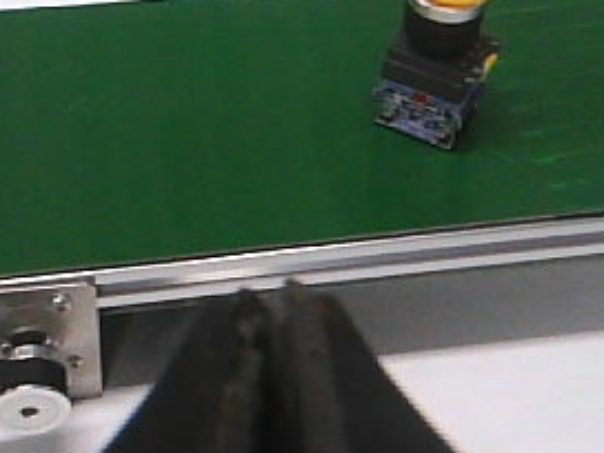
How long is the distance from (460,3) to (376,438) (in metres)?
0.30

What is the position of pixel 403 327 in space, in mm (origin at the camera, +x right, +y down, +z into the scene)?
(41, 41, 451)

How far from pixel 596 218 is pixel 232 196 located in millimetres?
132

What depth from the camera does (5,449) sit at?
40.2cm

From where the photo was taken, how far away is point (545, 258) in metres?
0.41

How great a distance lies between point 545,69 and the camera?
0.45 m

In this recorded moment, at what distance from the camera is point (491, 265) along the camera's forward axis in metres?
0.41

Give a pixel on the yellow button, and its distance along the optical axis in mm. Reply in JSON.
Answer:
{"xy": [447, 38], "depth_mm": 383}

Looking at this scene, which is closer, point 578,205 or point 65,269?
point 65,269

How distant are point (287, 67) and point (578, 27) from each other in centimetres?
13.0

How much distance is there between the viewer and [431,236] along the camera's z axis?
392 millimetres

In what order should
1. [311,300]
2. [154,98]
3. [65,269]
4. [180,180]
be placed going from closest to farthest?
[311,300] → [65,269] → [180,180] → [154,98]

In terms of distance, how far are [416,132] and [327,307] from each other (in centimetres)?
31.2

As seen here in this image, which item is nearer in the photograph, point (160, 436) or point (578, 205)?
point (160, 436)

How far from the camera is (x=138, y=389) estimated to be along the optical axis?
0.43m

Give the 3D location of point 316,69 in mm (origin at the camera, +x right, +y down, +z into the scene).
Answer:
(6, -64, 444)

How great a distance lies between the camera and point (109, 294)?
0.38 metres

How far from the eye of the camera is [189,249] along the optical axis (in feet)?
1.25
